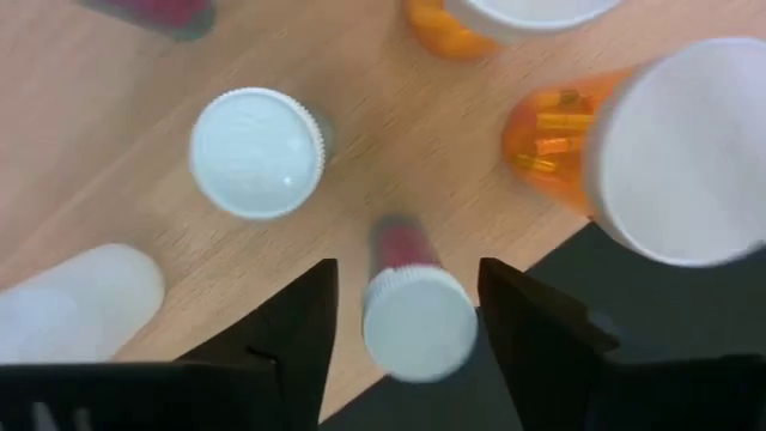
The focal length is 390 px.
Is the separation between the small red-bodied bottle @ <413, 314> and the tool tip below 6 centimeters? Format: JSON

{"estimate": true}

